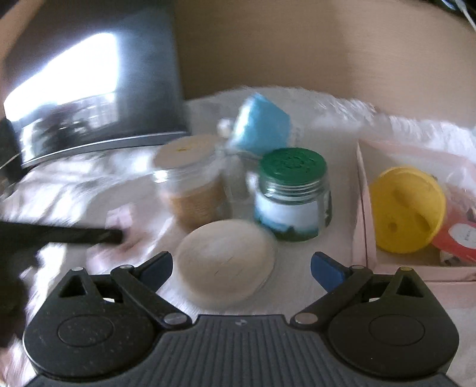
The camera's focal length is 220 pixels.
Seen from in front of a backlit sign showing this photo, does the green-lidded jar appear to the right or left of the yellow lid at pixel (409, 202)? -> Left
To set a cup at the far right of the pair in the image, next to which object should it go, the yellow lid at pixel (409, 202) or the tan lid at pixel (186, 151)? -> The yellow lid
If the arm carries something sideways from the green-lidded jar to the tan lid at pixel (186, 151), which direction does it move across the picture, left or right? -> Left
